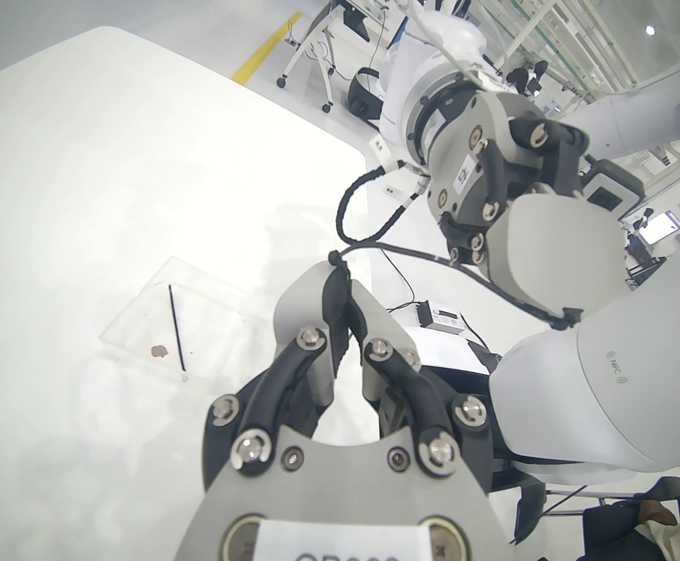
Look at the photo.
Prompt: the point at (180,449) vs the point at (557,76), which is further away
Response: I think the point at (557,76).

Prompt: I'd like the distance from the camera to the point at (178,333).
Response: Estimated at 9.6 in.

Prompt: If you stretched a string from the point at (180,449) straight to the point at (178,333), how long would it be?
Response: The distance is about 4.0 in.

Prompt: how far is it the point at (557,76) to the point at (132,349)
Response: It comes to 252.2 in.

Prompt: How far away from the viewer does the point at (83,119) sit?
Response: Looks like 12.0 in.

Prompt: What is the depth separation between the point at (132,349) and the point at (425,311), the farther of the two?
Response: About 43.0 in.

